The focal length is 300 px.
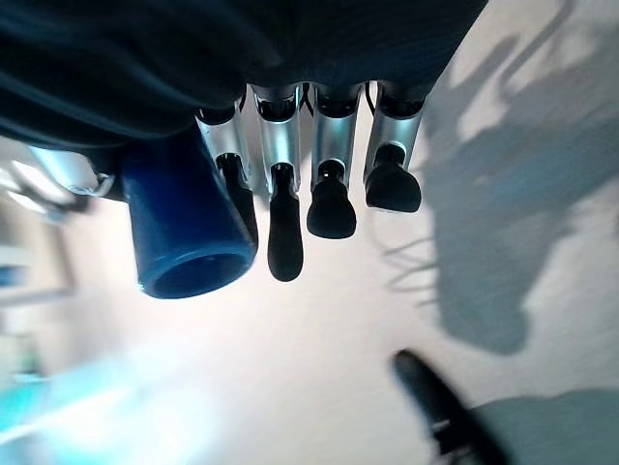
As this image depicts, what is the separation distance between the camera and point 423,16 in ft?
0.199

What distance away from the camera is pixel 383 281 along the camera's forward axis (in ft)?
1.565

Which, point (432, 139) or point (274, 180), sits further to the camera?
point (432, 139)

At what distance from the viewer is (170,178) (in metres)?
0.071

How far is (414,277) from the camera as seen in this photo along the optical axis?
1.474ft

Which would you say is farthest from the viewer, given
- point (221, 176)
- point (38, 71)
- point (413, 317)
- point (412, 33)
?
point (413, 317)

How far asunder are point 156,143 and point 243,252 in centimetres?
3.3

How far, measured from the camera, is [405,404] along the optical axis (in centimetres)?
48.7

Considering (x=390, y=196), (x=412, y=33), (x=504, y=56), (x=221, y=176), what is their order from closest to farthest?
(x=412, y=33) → (x=221, y=176) → (x=390, y=196) → (x=504, y=56)

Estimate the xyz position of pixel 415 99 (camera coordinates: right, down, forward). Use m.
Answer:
(0.041, -0.050, 0.103)

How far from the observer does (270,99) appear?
119 mm

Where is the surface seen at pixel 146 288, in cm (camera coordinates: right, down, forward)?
(-3.7, 1.0, 7.6)

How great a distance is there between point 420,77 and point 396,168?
0.036m

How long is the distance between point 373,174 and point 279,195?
0.039 metres

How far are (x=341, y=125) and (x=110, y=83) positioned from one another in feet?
0.313

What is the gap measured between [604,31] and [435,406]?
487 millimetres

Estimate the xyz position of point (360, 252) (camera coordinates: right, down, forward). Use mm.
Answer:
(106, 9, 490)

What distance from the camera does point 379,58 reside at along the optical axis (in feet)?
0.227

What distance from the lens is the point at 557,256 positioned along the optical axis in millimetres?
350

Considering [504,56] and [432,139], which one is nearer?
[504,56]

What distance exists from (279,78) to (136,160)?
1.45 inches

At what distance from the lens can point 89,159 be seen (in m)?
0.066

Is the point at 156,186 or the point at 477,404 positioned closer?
the point at 156,186
